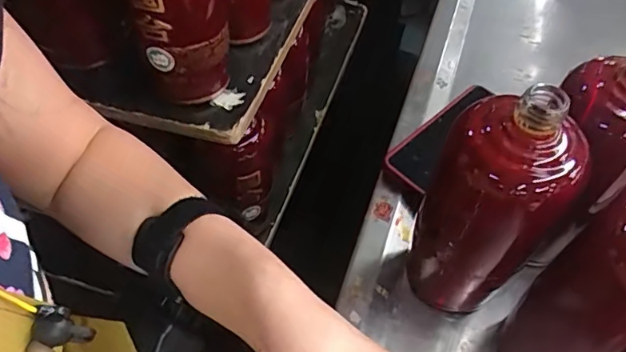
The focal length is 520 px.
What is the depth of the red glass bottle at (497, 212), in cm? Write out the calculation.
Opposite edges: (563, 91), (422, 302)
Actual size ≈ 17.0 cm
Size in the image = √((563 − 422)² + (302 − 91)²) = 254 px
Depth = focal length × actual size ÷ size in the image = 520 × 17.0 ÷ 254 = 34.8 cm
